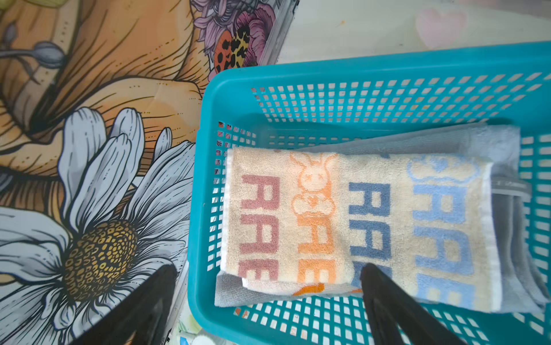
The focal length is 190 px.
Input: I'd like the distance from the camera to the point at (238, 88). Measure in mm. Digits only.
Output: 214
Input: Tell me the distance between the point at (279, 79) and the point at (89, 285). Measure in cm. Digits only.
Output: 30.4
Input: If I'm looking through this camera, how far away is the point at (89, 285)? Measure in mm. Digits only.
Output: 223
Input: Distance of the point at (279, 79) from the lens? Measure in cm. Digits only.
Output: 19.6
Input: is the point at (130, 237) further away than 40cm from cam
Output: no
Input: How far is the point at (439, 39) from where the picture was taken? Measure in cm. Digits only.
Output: 24.0
